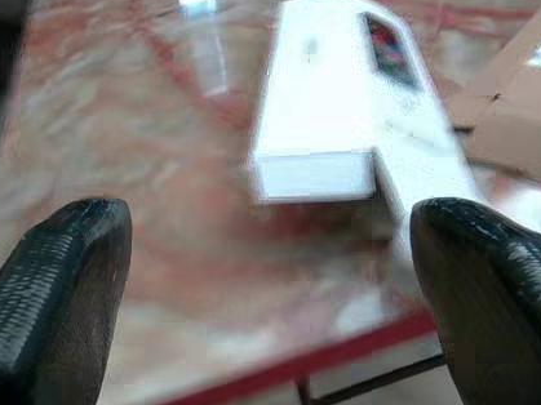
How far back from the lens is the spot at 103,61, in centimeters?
50.1
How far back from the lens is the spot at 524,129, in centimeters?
29.4
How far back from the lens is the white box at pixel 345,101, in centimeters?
29.3
